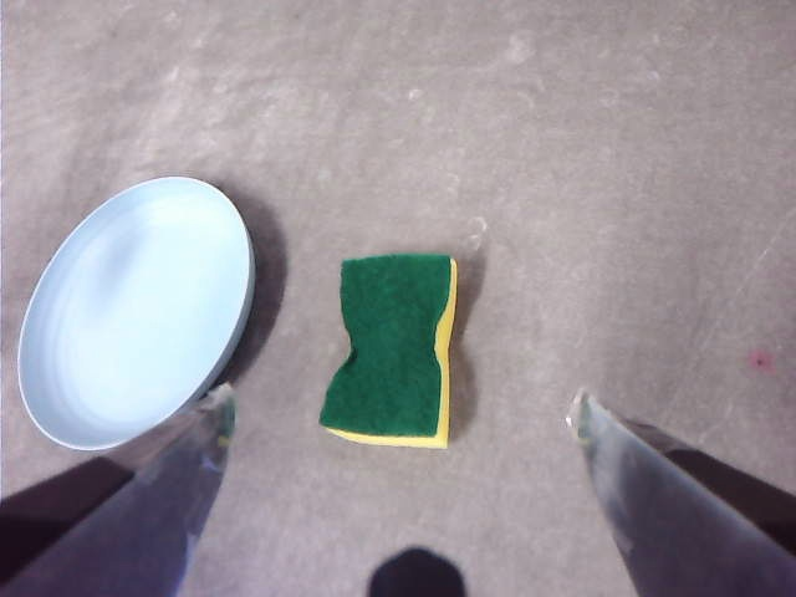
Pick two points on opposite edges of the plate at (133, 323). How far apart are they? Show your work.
Actual size ≈ 19.6 cm
Edges: (54, 438), (219, 191)
Size in pixels = √((219 − 54)² + (438 − 191)²) = 297 px
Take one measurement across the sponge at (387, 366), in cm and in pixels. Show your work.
Actual size ≈ 10.4 cm
Edges: (383, 444), (393, 256)
Size in pixels = √((393 − 383)² + (444 − 256)²) = 188 px
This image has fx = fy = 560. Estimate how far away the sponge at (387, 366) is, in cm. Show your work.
Distance = focal length × actual size / size in pixels = 560 × 10.4 / 188 = 31.0 cm
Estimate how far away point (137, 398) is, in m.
0.384
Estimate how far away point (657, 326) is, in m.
0.287
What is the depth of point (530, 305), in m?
0.316
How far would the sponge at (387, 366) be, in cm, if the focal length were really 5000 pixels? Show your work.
Distance = focal length × actual size / size in pixels = 5000 × 10.4 / 188 = 276.6 cm
